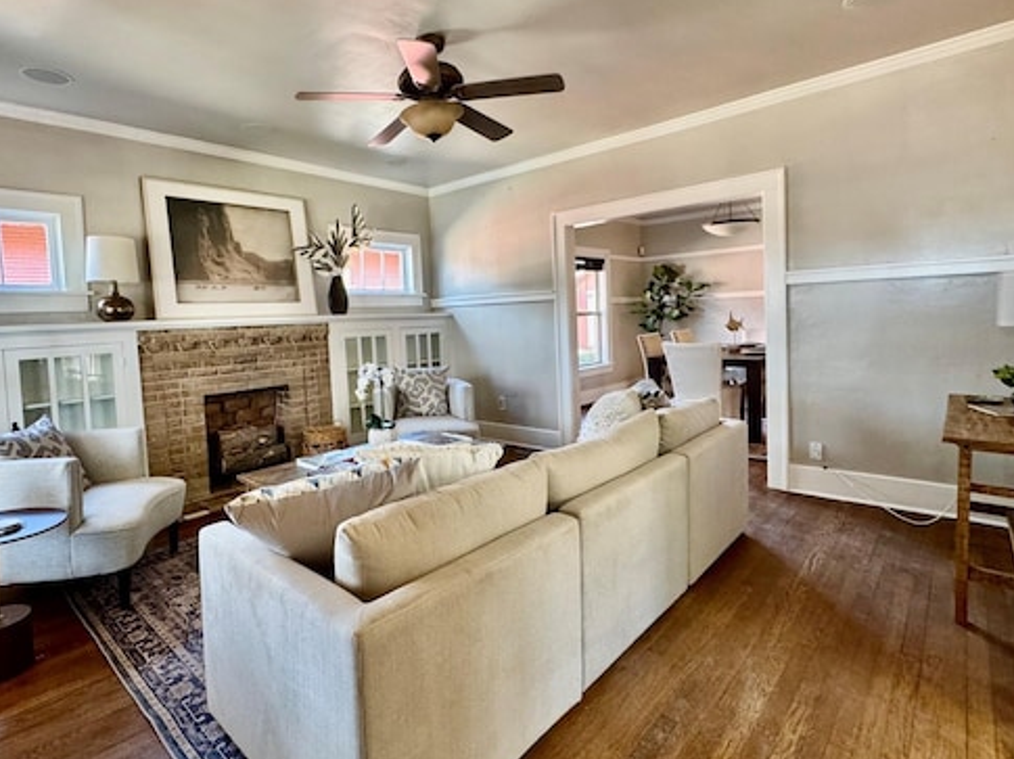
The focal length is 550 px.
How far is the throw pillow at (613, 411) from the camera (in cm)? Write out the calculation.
Opposite edges: (578, 436), (639, 398)
True size ~ 36.1 cm
Size in the image = sqrt((639 - 578)**2 + (436 - 398)**2) = 72 px
Depth = focal length * true size / size in the image = 550 * 36.1 / 72 = 275.8 cm
